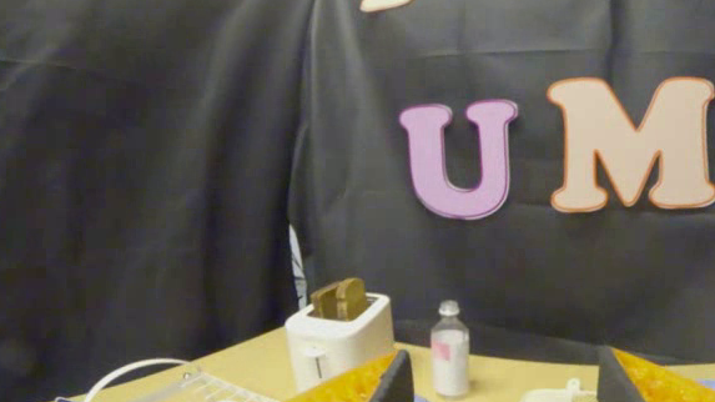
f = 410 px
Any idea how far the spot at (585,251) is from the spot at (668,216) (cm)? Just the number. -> 20.1
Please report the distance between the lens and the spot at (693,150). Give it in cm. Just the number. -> 61.2
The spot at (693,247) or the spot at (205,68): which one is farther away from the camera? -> spot at (205,68)
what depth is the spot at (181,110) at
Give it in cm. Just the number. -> 85.1
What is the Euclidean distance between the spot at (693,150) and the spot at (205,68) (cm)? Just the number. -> 110.7
